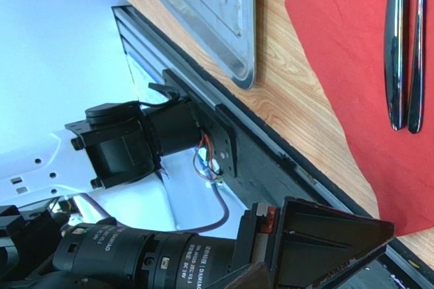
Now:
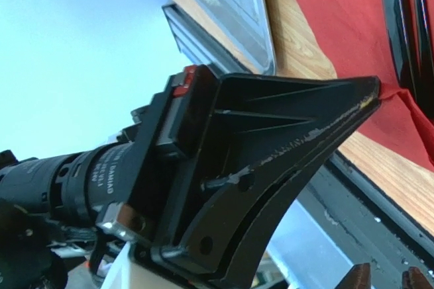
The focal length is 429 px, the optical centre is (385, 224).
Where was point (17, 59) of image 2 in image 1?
out of view
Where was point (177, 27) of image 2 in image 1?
[127, 28]
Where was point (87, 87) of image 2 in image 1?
[15, 77]
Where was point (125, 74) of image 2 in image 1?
[61, 69]
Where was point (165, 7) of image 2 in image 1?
[115, 7]
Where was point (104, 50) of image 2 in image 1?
[40, 41]
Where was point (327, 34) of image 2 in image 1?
[320, 54]
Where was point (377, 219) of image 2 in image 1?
hidden
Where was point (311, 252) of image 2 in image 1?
hidden
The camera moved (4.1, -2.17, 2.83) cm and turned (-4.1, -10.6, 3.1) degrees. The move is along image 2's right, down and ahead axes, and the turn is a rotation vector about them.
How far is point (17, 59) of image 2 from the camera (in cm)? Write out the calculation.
Match in image 1: out of view, so can't triangulate
Depth ~ 64.6 cm
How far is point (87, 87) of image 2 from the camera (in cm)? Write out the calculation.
Match in image 1: (15, 77)
Lens distortion: too large to triangulate
Depth ~ 72.4 cm
